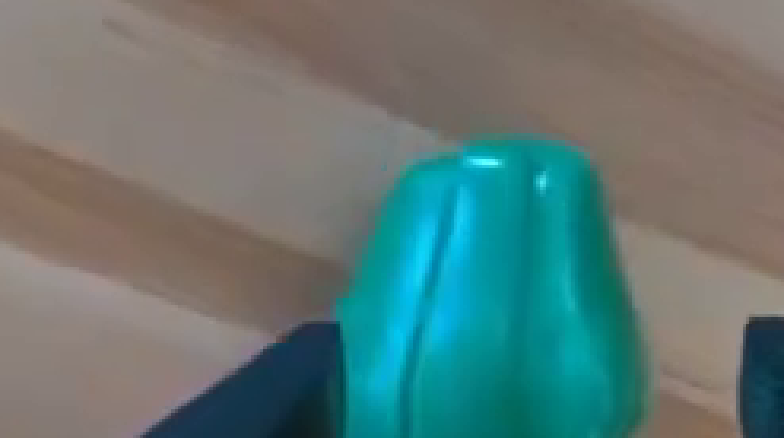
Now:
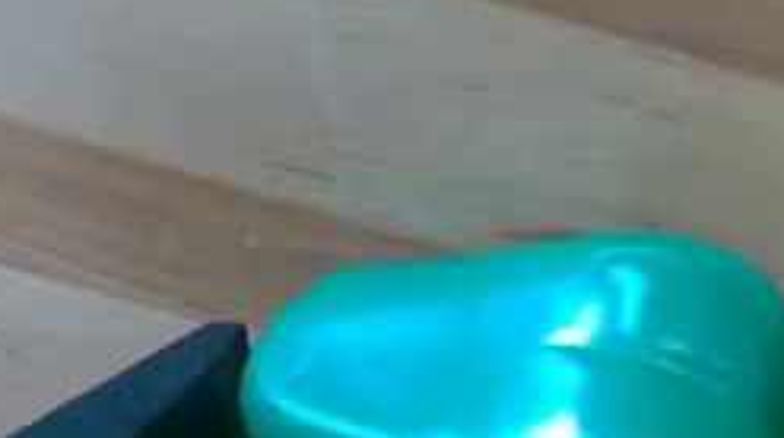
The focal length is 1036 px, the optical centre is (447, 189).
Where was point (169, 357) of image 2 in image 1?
on the gripper
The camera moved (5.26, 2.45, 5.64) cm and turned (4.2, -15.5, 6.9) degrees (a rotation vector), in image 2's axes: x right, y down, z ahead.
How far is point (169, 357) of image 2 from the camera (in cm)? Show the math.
In image 1: it moves with the camera, so can't triangulate
Depth ≈ 9.5 cm
